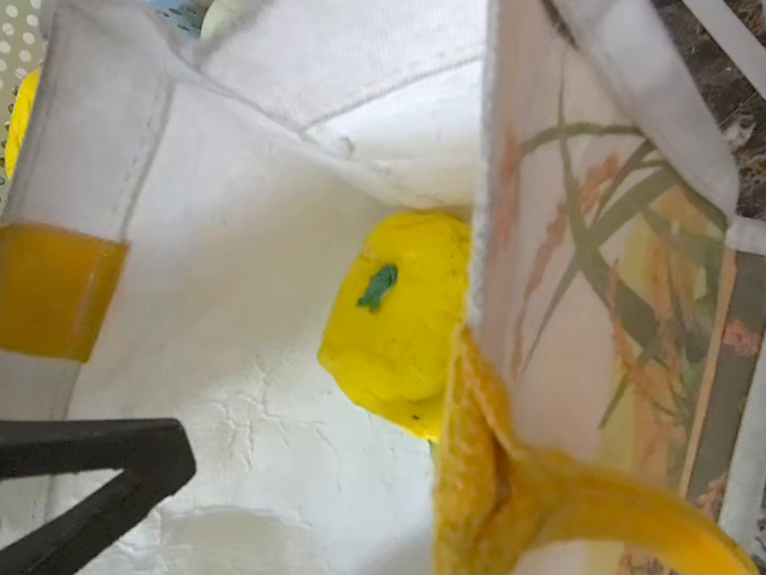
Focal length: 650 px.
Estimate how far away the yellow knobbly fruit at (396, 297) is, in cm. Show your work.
Actual size ≈ 5.5 cm
Opposite edges: (375, 413), (413, 213)
Size in the image = √((413 - 375)² + (413 - 213)²) = 204 px
Distance = focal length · actual size / size in the image = 650 · 5.5 / 204 = 17.5 cm
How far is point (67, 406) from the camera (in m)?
0.21
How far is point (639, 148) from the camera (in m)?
0.15
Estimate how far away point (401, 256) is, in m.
0.18
